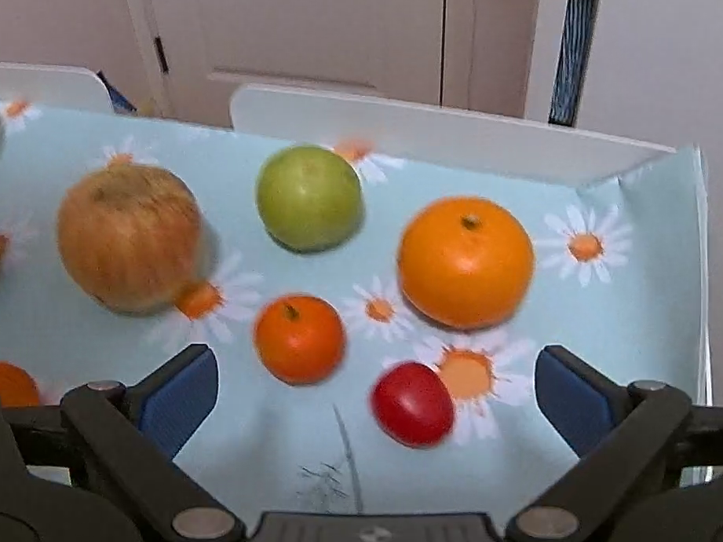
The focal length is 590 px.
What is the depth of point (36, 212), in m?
0.326
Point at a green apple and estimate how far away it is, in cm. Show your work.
Pixel: (310, 204)
Opposite edges: (300, 146), (317, 249)
Size in pixels = sqrt((317 - 300)^2 + (249 - 146)^2) = 104 px
Real size ≈ 5.1 cm
Depth = focal length * real size / size in pixels = 590 * 5.1 / 104 = 28.9 cm
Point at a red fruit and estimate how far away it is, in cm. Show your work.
Pixel: (410, 403)
Opposite edges: (381, 428), (444, 385)
Size in pixels = sqrt((444 - 381)^2 + (428 - 385)^2) = 76 px
Real size ≈ 3.0 cm
Depth = focal length * real size / size in pixels = 590 * 3.0 / 76 = 23.3 cm
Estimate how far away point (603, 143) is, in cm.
29.7
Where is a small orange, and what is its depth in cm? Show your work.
Pixel: (297, 335)
Opposite edges: (253, 339), (345, 339)
Size in pixels = 345 - 253 = 92 px
Real size ≈ 3.8 cm
Depth = focal length * real size / size in pixels = 590 * 3.8 / 92 = 24.4 cm
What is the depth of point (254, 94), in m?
0.345
